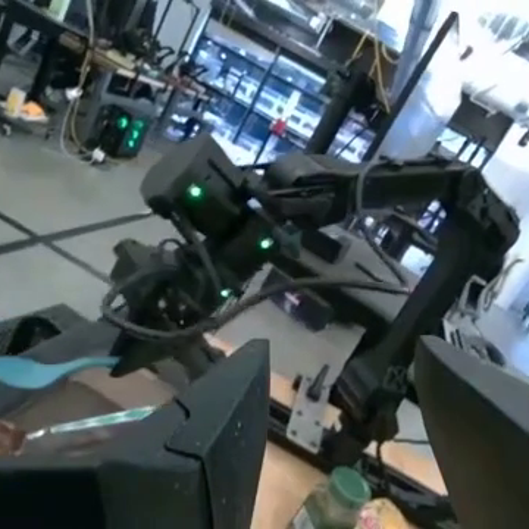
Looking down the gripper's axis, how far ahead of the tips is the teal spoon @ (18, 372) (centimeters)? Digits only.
27.6

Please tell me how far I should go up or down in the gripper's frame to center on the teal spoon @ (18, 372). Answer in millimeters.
180 down

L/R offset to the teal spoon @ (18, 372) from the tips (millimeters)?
263 to the left

